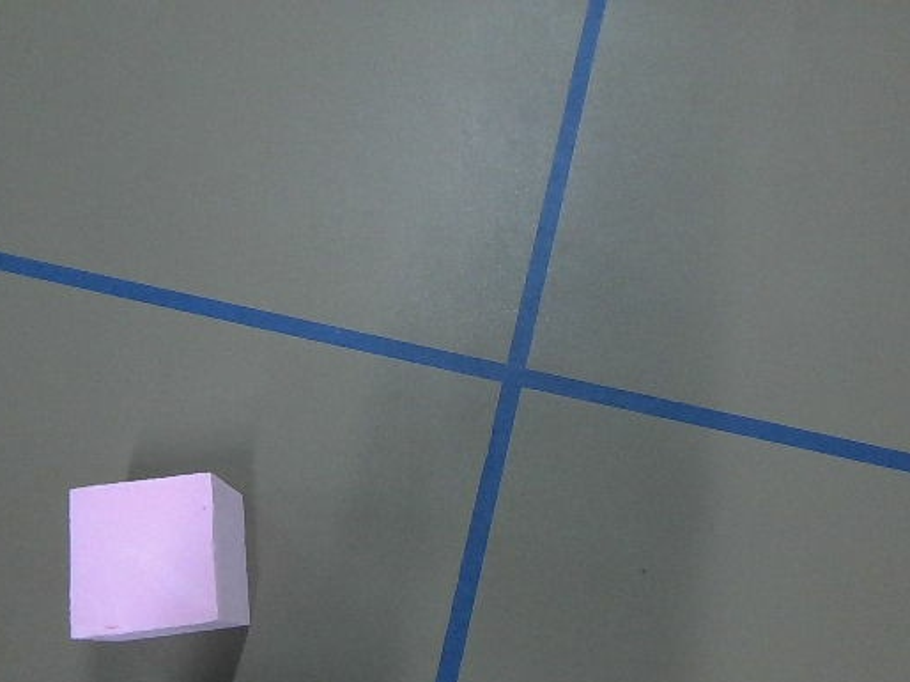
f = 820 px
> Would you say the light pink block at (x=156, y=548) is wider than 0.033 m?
Yep.
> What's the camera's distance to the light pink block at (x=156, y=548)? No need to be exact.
13 in.
